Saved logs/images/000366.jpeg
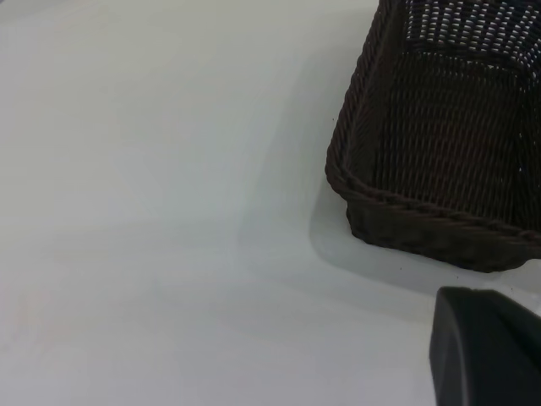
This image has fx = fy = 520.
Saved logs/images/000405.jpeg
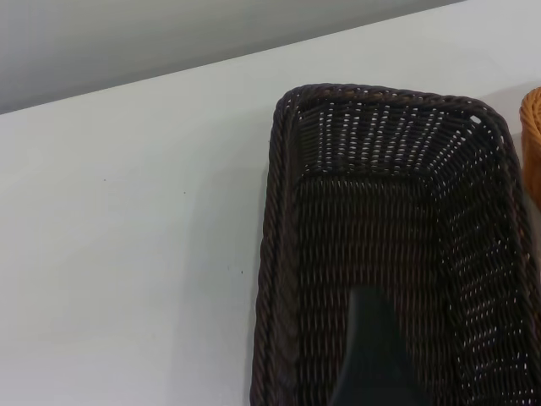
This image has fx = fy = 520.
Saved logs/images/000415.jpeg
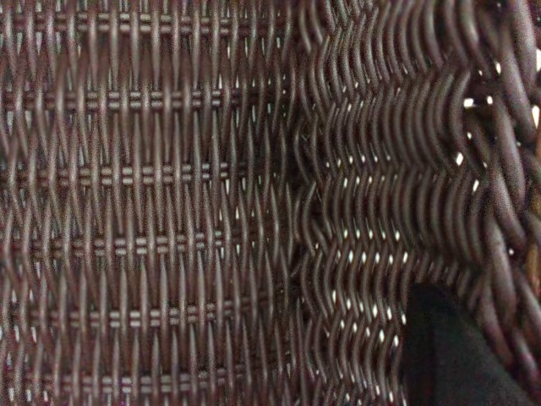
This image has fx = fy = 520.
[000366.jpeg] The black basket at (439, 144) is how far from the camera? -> Looks like 20 in.
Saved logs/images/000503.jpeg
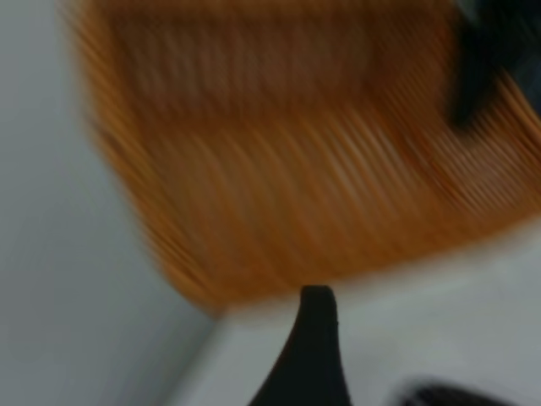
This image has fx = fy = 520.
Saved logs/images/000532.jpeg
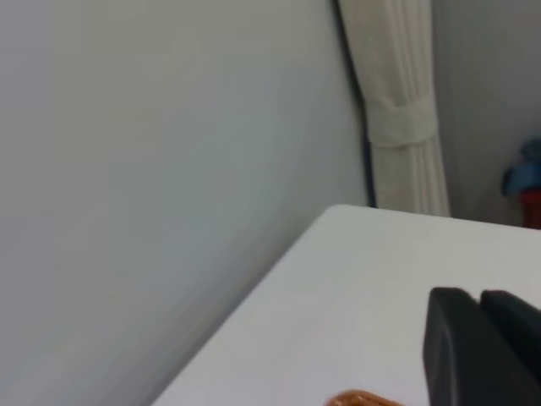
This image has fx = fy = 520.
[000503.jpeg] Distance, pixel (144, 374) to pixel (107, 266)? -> It's about 3 in.
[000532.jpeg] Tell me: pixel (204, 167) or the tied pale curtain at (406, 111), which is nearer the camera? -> Looks like pixel (204, 167).
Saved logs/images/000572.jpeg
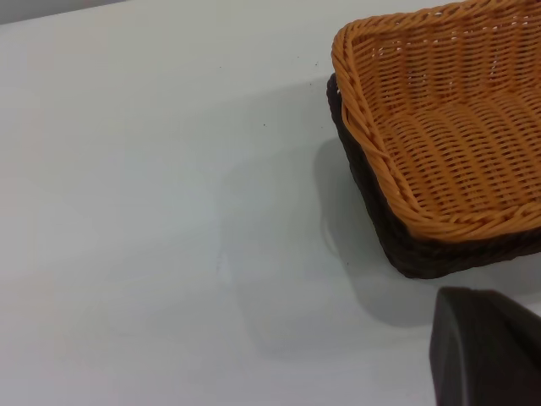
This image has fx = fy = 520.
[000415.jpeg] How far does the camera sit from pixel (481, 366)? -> Roughly 3 in from the viewpoint.
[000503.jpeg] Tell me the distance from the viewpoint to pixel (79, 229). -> I'd say 15 in.
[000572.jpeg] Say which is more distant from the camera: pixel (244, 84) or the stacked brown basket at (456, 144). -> Looks like pixel (244, 84).
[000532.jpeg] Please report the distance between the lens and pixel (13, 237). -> The camera is 22 in from pixel (13, 237).
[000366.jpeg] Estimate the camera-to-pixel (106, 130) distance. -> Close to 21 in.
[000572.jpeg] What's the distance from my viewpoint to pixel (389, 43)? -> Estimated at 17 in.
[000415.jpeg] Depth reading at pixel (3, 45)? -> About 8 in from the camera.
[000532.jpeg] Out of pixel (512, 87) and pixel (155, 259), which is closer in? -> Looks like pixel (155, 259).
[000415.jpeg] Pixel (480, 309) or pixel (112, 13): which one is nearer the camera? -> pixel (480, 309)
